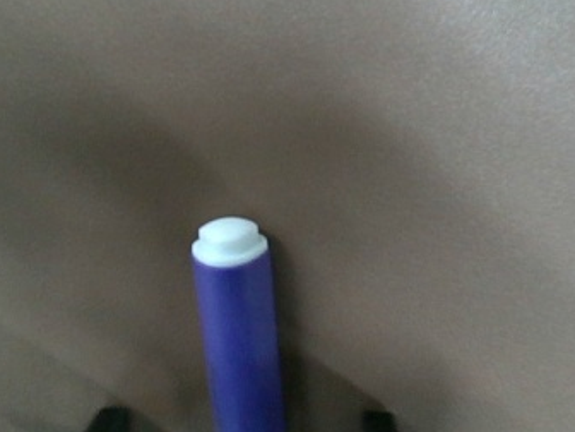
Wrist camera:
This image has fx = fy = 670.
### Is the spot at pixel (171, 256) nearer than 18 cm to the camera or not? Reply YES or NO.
YES.

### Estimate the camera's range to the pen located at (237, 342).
The camera is 12.6 cm from the pen located at (237, 342).

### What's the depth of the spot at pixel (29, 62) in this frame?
About 11.9 cm from the camera.

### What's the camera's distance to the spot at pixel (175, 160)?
I'd estimate 12.6 cm.

